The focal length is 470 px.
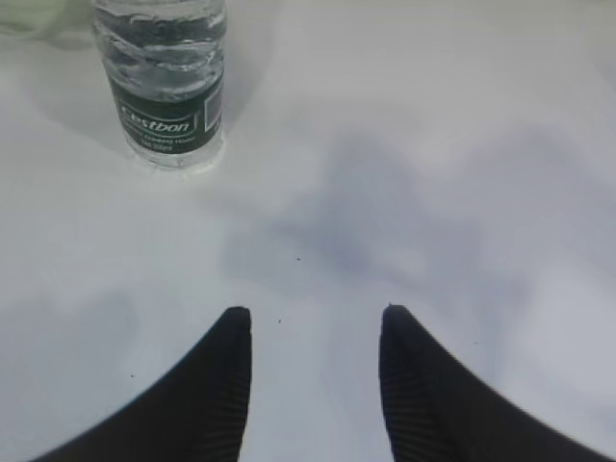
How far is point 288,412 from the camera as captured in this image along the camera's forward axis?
0.265 metres

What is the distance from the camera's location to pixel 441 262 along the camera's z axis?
31.7 centimetres

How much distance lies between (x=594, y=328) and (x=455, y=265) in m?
0.103

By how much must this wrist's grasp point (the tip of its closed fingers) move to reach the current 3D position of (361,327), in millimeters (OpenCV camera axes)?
(30, 37, 170)

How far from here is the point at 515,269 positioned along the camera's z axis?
1.068 feet

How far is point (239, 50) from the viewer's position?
34.6 cm

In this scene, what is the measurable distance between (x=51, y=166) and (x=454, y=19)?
1.080ft

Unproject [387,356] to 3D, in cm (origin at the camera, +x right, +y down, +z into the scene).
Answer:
(1.9, 3.3, 11.1)

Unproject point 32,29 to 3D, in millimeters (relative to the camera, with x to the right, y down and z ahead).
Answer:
(-183, -123, 316)

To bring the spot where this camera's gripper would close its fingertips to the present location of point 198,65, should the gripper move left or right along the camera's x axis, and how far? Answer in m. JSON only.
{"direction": "left", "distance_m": 0.056}

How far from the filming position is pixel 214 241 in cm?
29.2

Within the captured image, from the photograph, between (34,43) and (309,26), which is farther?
(309,26)

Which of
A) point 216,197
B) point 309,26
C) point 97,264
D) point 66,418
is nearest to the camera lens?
point 66,418

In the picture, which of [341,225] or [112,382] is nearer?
[112,382]

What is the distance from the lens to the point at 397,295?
302mm

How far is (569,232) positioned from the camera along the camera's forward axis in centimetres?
34.5

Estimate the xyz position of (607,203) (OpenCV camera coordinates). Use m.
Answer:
(0.227, -0.009, 0.362)

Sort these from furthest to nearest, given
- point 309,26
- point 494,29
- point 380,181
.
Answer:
point 494,29, point 309,26, point 380,181

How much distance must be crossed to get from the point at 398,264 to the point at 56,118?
23.7 centimetres

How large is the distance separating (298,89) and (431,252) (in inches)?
5.86

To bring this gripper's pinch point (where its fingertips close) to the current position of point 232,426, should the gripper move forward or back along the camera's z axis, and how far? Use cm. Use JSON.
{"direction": "back", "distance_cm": 2.5}

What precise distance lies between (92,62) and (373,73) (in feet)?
0.653

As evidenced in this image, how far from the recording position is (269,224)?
30.2 cm

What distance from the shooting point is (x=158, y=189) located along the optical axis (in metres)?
0.296

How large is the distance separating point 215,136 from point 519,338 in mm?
232

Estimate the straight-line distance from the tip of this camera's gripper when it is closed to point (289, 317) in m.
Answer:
0.167

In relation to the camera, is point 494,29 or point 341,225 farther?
point 494,29
